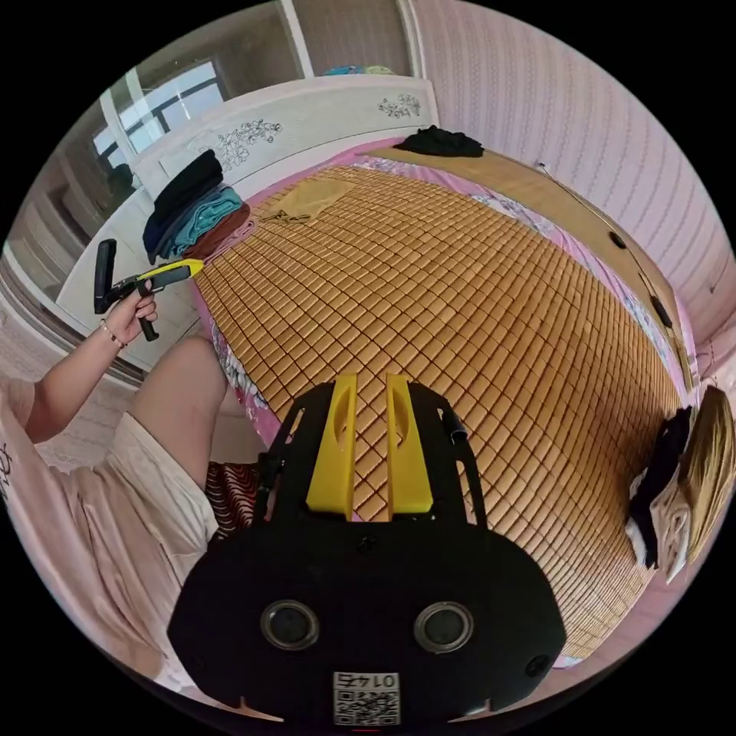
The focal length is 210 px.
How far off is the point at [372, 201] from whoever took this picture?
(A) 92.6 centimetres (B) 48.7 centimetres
B
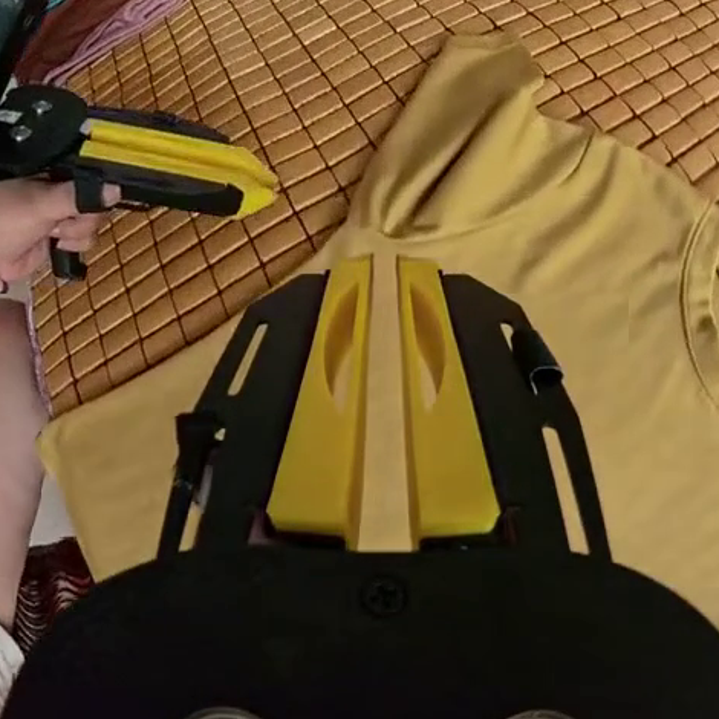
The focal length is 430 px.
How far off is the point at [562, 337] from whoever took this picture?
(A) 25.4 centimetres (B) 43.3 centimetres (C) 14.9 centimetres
A
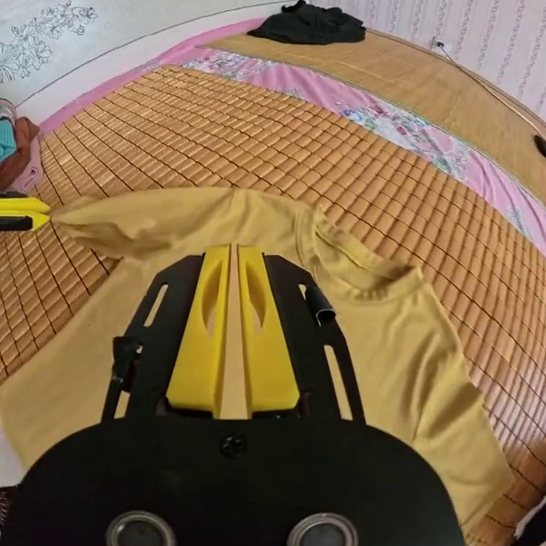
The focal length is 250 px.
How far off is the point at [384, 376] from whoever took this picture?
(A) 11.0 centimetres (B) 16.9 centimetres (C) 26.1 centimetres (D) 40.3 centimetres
C
